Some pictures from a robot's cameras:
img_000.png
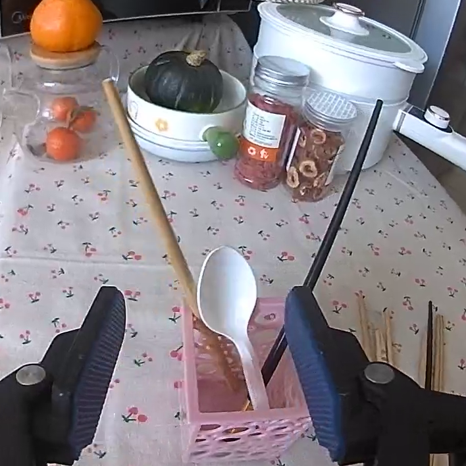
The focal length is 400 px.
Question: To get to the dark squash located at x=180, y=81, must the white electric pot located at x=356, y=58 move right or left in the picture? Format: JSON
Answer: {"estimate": "left"}

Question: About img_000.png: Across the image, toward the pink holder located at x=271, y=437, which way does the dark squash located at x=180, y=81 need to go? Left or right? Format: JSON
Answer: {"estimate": "right"}

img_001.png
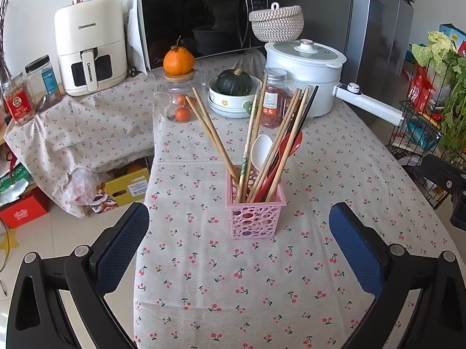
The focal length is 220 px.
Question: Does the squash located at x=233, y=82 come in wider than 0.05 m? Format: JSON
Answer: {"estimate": true}

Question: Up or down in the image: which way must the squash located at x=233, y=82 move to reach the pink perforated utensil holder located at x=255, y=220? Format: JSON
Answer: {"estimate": "down"}

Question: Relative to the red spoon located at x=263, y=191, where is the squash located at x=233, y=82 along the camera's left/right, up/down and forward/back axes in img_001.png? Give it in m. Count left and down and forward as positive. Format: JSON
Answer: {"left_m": 0.051, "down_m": -0.232, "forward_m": 0.256}

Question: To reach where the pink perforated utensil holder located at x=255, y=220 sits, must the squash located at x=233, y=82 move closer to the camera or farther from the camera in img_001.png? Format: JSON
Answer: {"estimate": "closer"}

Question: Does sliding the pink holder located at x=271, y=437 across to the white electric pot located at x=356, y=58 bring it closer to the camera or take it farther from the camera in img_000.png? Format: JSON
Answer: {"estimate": "farther"}

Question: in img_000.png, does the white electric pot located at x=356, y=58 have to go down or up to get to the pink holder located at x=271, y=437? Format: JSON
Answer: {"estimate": "down"}

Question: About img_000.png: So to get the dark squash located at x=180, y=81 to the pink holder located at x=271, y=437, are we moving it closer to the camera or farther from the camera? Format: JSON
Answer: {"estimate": "closer"}

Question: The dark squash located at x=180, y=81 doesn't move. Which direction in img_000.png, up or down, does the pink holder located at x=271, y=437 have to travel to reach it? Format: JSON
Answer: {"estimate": "up"}

